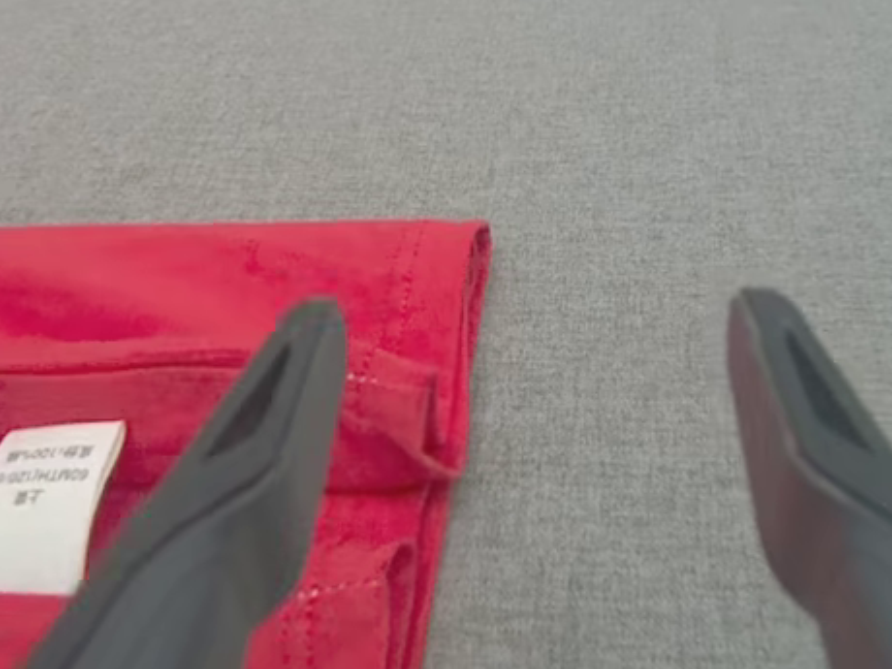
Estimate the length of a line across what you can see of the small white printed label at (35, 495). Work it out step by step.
Physical size ≈ 2.9 cm
Opposite edges: (7, 591), (57, 426)
Apparent size = √((57 − 7)² + (591 − 426)²) = 172 px
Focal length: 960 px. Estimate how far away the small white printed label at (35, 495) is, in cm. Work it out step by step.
Depth = focal length × physical size / apparent size = 960 × 2.9 / 172 = 16.2 cm
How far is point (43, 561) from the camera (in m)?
0.164
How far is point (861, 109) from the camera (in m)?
0.262
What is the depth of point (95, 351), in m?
0.190
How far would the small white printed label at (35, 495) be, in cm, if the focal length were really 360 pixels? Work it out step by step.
Depth = focal length × physical size / apparent size = 360 × 2.9 / 172 = 6.1 cm
